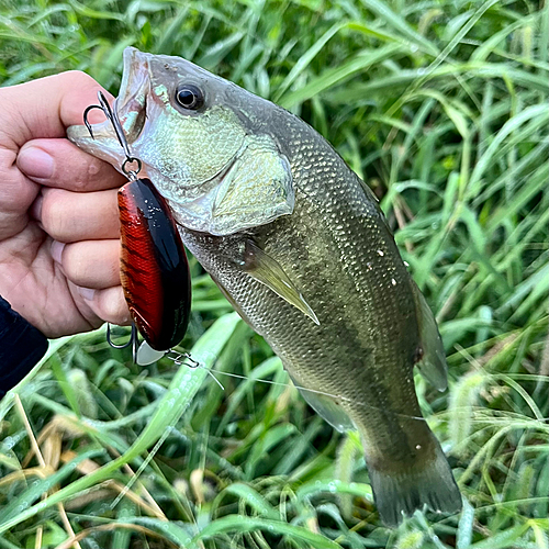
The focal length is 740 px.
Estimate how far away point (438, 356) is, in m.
0.335
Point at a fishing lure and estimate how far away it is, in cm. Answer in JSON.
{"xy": [147, 257], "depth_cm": 26.2}
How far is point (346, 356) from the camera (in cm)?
32.4
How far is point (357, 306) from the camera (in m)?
0.315
